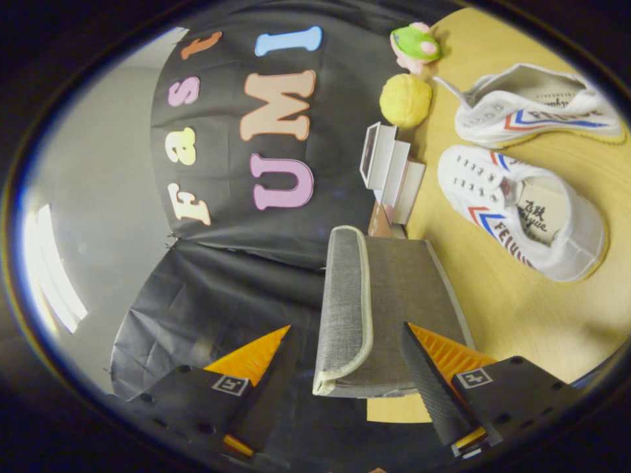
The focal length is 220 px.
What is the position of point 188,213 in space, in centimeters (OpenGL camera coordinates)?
(-83.6, 17.9, -123.4)

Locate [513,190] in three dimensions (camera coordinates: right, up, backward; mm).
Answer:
(171, 51, -127)

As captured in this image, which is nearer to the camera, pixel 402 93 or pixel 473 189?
pixel 473 189

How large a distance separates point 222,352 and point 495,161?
3.566ft

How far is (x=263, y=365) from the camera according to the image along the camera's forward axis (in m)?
0.091

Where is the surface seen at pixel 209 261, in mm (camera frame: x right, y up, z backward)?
(-651, -161, -1193)

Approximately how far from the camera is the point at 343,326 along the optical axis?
186mm

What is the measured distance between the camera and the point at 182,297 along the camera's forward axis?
0.987 metres

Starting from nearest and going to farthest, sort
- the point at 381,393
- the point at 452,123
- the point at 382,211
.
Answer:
the point at 381,393, the point at 452,123, the point at 382,211

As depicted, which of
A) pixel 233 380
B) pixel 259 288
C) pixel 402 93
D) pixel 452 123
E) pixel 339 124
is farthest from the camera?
pixel 259 288

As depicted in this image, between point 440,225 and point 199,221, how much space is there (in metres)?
1.351

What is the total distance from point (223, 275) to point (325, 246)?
1.967ft

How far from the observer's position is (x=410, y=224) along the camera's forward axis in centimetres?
47.4

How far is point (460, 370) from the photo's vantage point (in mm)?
63

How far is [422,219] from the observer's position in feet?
1.328

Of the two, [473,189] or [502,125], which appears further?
[473,189]

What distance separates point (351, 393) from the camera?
157mm

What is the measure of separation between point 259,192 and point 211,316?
75.8cm

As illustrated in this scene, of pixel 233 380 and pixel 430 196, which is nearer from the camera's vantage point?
pixel 233 380

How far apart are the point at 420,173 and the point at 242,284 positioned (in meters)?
0.993

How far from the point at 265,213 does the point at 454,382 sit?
1162 mm

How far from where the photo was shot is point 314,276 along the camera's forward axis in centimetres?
109.7

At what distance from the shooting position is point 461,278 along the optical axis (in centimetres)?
23.3
